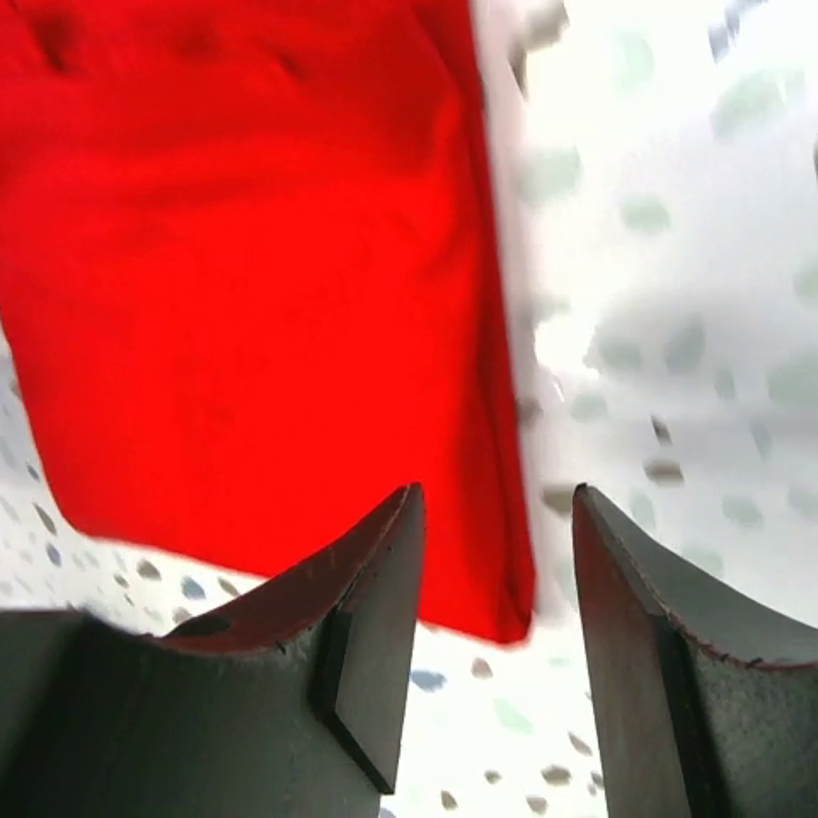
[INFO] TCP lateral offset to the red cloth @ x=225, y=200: left 85 mm
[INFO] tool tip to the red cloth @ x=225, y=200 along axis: 103 mm
